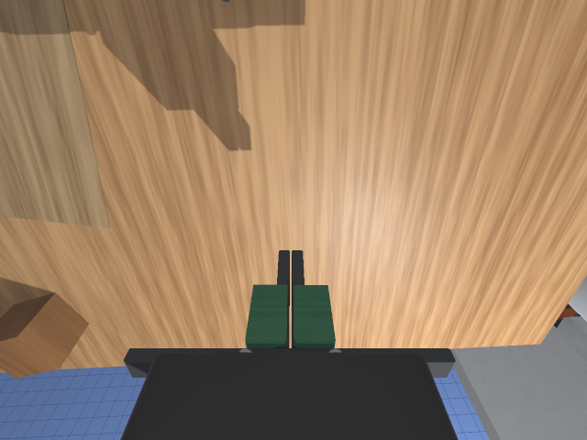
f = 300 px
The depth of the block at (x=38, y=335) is 24.4 cm.
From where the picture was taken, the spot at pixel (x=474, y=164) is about 21.1 cm away.
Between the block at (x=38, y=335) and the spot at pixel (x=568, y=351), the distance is 156.3 cm.
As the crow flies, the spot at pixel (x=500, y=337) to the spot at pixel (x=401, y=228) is 20.2 cm.
